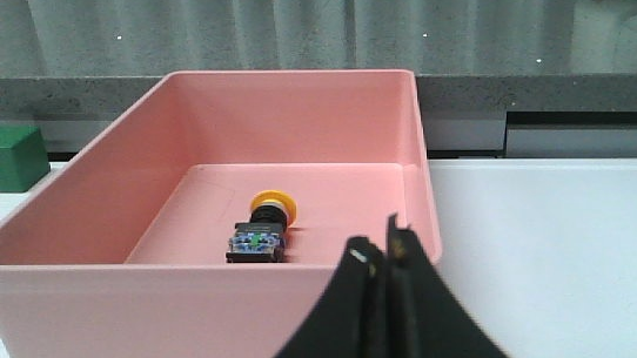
Would a small rightward shift of the gripper, as seen by the wrist camera, take it away from or toward the button at (263, 225)?
=> away from
Would tapping the pink bin at (212, 339) from the right move it closer to the middle of the image?
=> no
